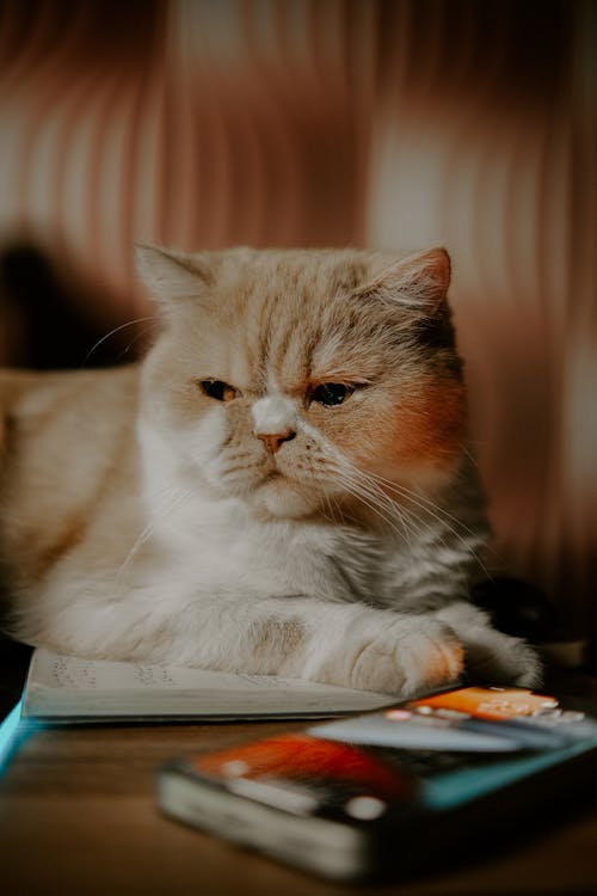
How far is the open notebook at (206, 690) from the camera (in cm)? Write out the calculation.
Endpoints: (27, 669), (384, 706)
Real size ≈ 10.6 cm
Apparent size = sqrt((384 - 27)^2 + (706 - 669)^2) = 359 px
Focal length ≈ 2110 px
Distance = focal length * real size / apparent size = 2110 * 10.6 / 359 = 62.3 cm
